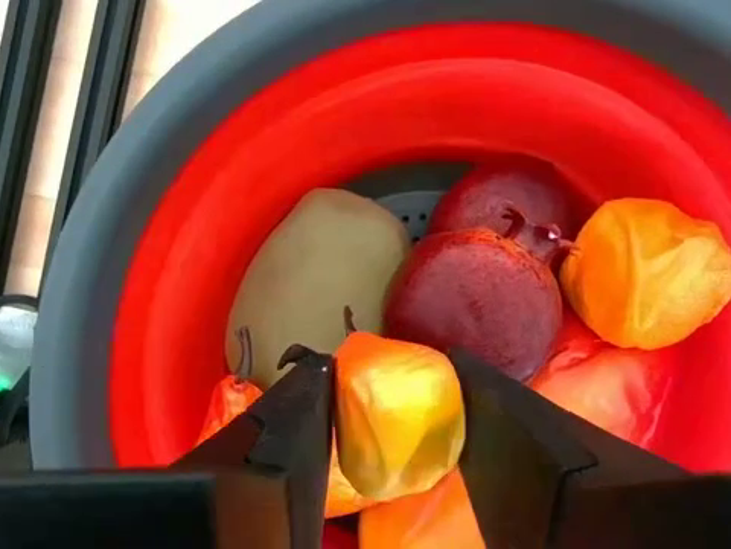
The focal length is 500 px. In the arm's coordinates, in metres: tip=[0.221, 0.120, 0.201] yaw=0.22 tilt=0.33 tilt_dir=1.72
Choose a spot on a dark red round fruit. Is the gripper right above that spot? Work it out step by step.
Dark red round fruit: at (475, 296)
Going straight down, the gripper lands at: (387, 365)
Offset right in the image ≈ 0.021 m
Offset up in the image ≈ 0.015 m
Image right, in the arm's axes = (cos(yaw), sin(yaw)) = (cos(0.22), sin(0.22)) = (0.976, 0.218)
Image up, in the arm's axes = (-sin(yaw), cos(yaw)) = (-0.218, 0.976)
Move = offset right × image right + offset up × image up = 0.021 × (0.976, 0.218) + 0.015 × (-0.218, 0.976) = (0.017, 0.019) m
New position = tip + move = (0.221, 0.120) + (0.017, 0.019) = (0.238, 0.139) m
Distance to move = √(0.017² + 0.019²) = 0.025 m
Lined up (within 0.02 m)? 0.025 ≥ 0.02, so no
